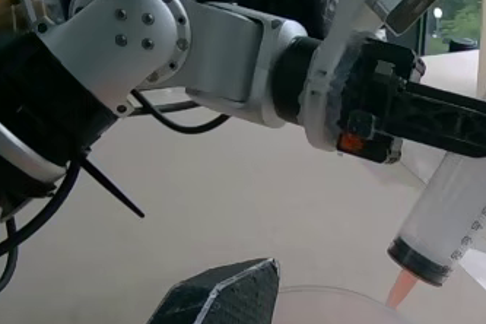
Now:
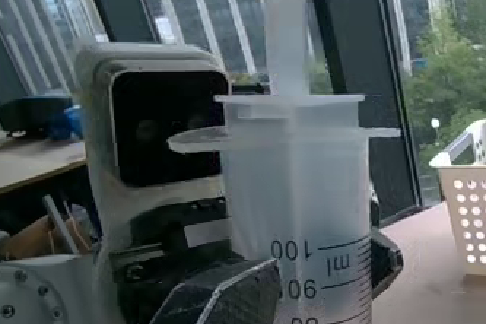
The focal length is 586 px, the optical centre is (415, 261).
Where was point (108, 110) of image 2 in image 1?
out of view
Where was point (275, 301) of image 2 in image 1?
on the gripper
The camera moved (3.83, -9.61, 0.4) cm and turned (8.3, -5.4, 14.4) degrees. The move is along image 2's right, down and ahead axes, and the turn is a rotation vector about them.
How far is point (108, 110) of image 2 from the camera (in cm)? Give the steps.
In image 1: out of view, so can't triangulate
Depth by eye ≈ 17.8 cm
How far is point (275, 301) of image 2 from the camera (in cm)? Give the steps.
In image 1: it moves with the camera, so can't triangulate
Depth by eye ≈ 10.0 cm
